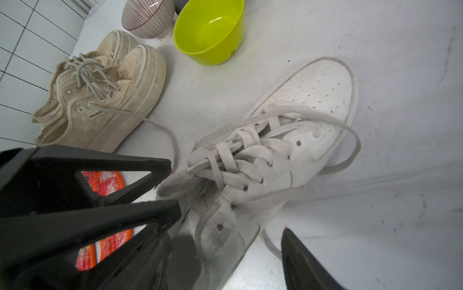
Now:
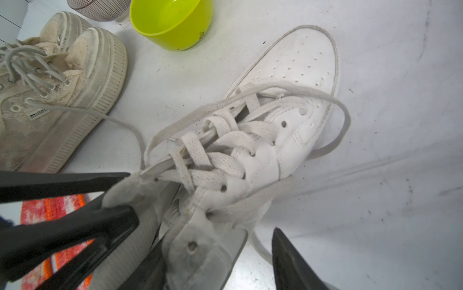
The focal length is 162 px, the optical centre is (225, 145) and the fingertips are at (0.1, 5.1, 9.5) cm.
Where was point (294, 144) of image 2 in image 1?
[306, 160]
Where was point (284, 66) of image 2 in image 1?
[305, 92]
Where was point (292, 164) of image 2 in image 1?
[303, 176]
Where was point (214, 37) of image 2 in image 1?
[243, 54]
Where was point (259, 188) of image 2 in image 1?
[273, 192]
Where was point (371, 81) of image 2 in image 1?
[390, 100]
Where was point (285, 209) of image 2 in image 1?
[301, 211]
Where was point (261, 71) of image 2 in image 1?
[284, 94]
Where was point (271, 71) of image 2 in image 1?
[293, 96]
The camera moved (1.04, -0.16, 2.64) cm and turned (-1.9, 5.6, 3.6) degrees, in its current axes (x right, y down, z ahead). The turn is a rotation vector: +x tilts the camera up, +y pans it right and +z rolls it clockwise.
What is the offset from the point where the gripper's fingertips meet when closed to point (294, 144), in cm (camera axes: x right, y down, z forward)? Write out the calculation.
Match in image 1: (306, 160)
Lens distortion: small
Without the rotation = (306, 160) rotated by (1.9, -5.6, -3.6) degrees = (288, 150)
Parallax in x = 288 − 294 = -6 px, too small to triangulate
Depth by eye ≈ 11.3 cm
Right of the camera = (x − centre x) × depth / focal length = (294 − 225) × 11.3 / 162 = 4.8 cm
Down from the camera = (y − centre y) × depth / focal length = (144 − 145) × 11.3 / 162 = -0.1 cm
From the fingertips = (right, down, depth) − fingertips = (4.8, -0.1, 11.3) − (0.1, 5.1, 9.5) = (4.7, -5.2, 1.8) cm
Between the fingers? no
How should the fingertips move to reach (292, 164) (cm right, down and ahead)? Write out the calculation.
Match in image 1: (303, 176)
Lens distortion: small
Without the rotation = (303, 176) rotated by (1.9, -5.6, -3.6) degrees = (285, 165)
Parallax in x = 285 − 292 = -7 px, too small to triangulate
Depth by eye ≈ 11.4 cm
Right of the camera = (x − centre x) × depth / focal length = (292 − 225) × 11.4 / 162 = 4.7 cm
Down from the camera = (y − centre y) × depth / focal length = (164 − 145) × 11.4 / 162 = 1.3 cm
From the fingertips = (right, down, depth) − fingertips = (4.7, 1.3, 11.4) − (0.1, 5.1, 9.5) = (4.6, -3.8, 1.9) cm
Between the fingers? no
